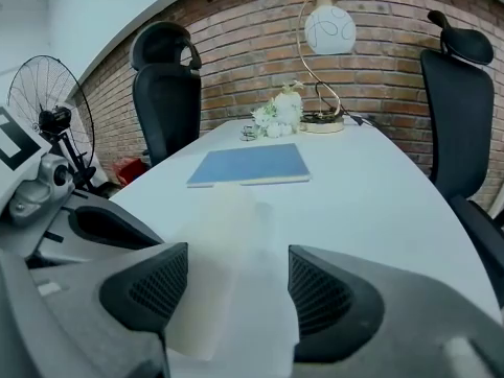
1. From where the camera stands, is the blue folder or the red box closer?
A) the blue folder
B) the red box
A) the blue folder
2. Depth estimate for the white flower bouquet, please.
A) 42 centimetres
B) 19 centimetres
A) 42 centimetres
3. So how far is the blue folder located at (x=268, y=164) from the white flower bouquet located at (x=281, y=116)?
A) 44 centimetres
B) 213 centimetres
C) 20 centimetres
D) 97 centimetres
C) 20 centimetres
